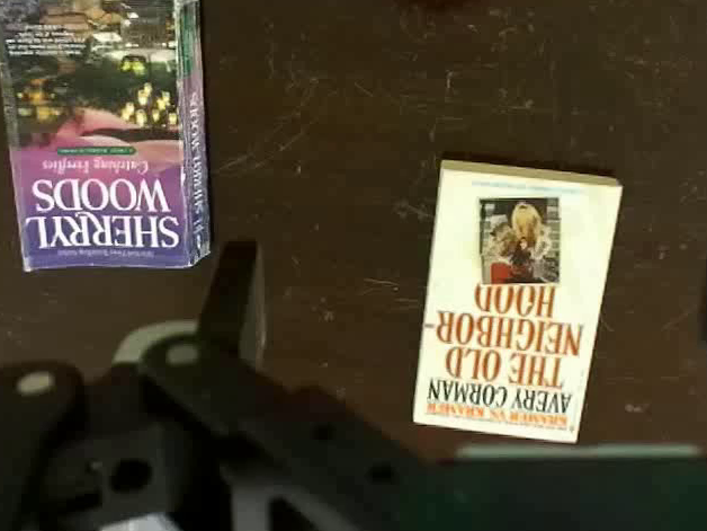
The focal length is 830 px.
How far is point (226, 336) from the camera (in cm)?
12.4
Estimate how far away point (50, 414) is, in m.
0.100
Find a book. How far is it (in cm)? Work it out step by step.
Position in the image: (99, 51)
Edge pixels: (8, 132), (204, 122)
Size in pixels = √((204 − 8)² + (132 − 122)²) = 196 px
Actual size ≈ 11.5 cm
Depth = focal length × actual size / size in pixels = 830 × 11.5 / 196 = 48.7 cm
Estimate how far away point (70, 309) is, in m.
0.578
